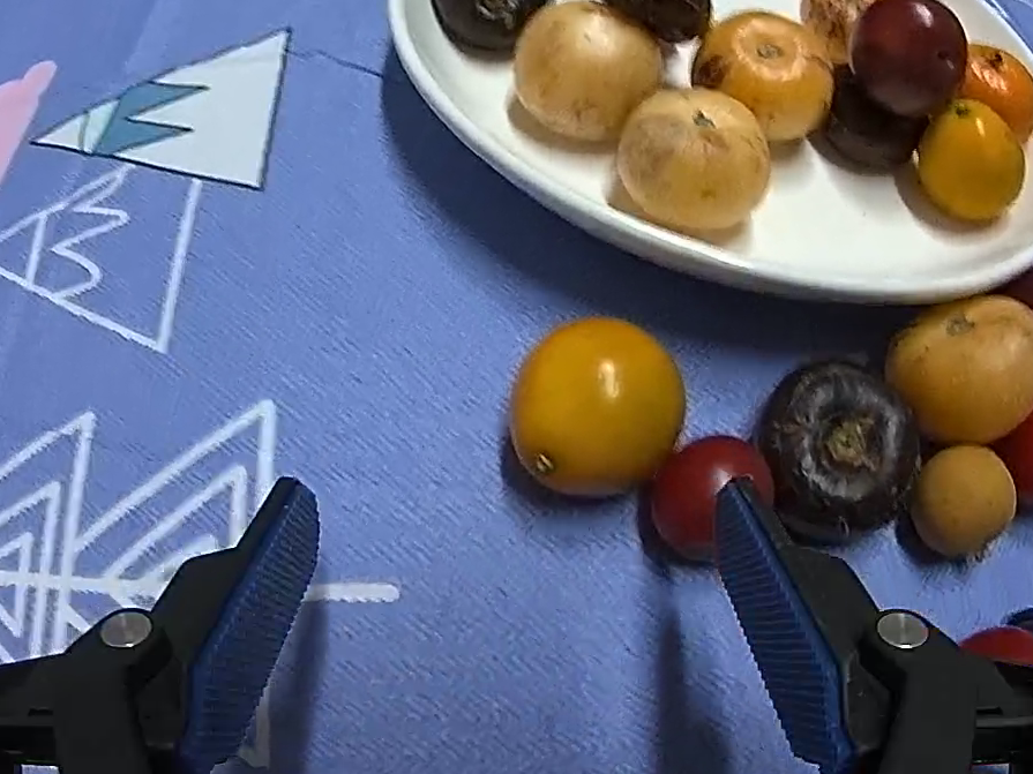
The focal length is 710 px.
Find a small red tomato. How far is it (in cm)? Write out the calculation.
Pixel: (685, 490)
Edge pixels: (661, 537), (752, 445)
Size in the image = √((752 - 661)² + (537 - 445)²) = 129 px
Real size ≈ 2.7 cm
Depth = focal length · real size / size in the image = 710 · 2.7 / 129 = 14.9 cm
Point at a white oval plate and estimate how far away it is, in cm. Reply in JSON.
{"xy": [832, 231], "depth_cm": 20.0}
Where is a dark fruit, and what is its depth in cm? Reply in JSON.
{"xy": [838, 438], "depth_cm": 14.8}
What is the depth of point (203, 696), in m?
0.068
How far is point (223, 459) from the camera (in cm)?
16.1
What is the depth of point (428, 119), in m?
0.232
